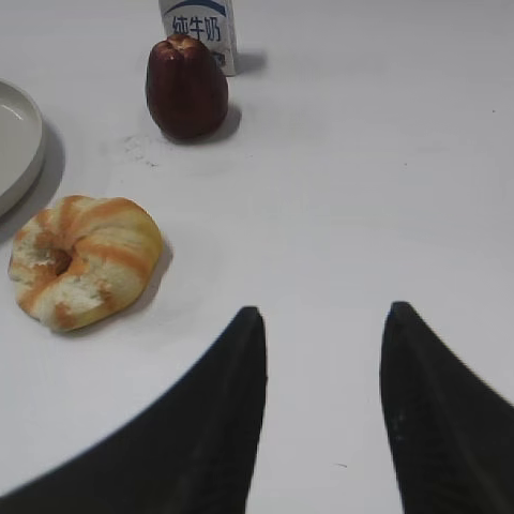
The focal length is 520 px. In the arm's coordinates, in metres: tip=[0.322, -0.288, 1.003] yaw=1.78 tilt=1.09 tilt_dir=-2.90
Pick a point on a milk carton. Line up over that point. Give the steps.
Milk carton: at (198, 28)
Spot straight below the gripper: below the image
Gap right in the image ≈ -0.117 m
Gap up in the image ≈ 0.389 m
Image right, in the arm's axes = (cos(yaw), sin(yaw)) = (cos(1.78), sin(1.78)) = (-0.208, 0.978)
Image up, in the arm's axes = (-sin(yaw), cos(yaw)) = (-0.978, -0.208)
Move = gap right × image right + gap up × image up = -0.117 × (-0.208, 0.978) + 0.389 × (-0.978, -0.208) = (-0.356, -0.195) m
Target = tip + move = (0.322, -0.288) + (-0.356, -0.195) = (-0.034, -0.483) m
Distance to move = √((-0.356)² + (-0.195)²) = 0.406 m
Already lined up (within 0.02 m)? 0.406 ≥ 0.02, so no
